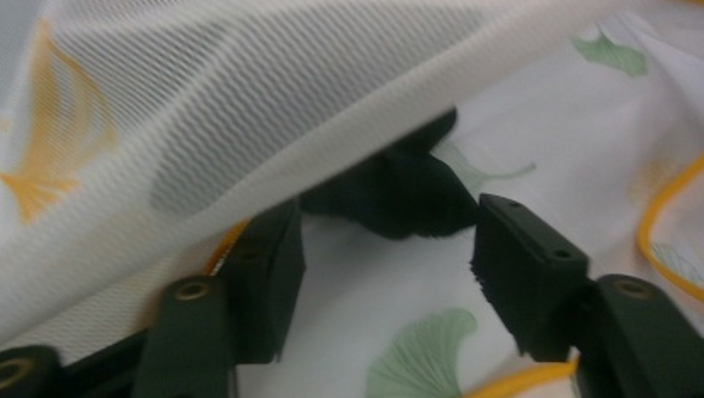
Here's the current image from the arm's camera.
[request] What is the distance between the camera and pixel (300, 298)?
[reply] About 0.122 m
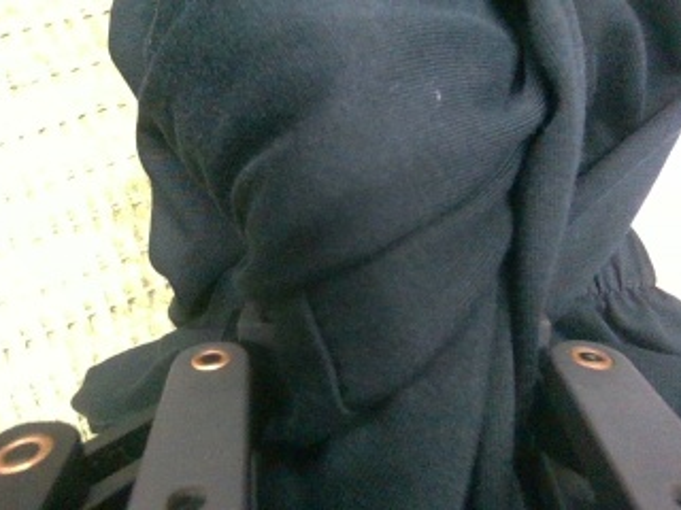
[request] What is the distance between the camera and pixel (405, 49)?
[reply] About 0.066 m
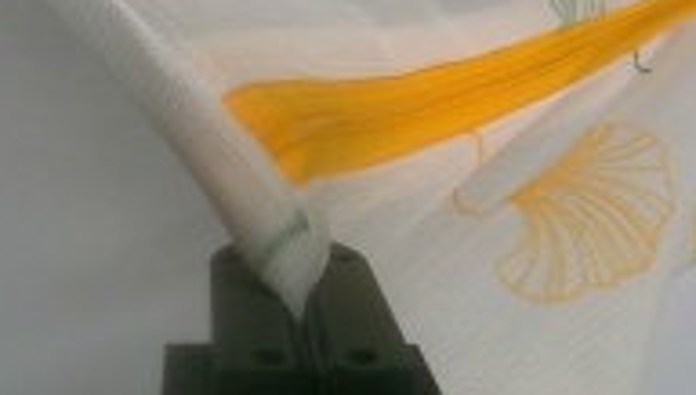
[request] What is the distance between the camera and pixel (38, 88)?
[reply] About 0.170 m
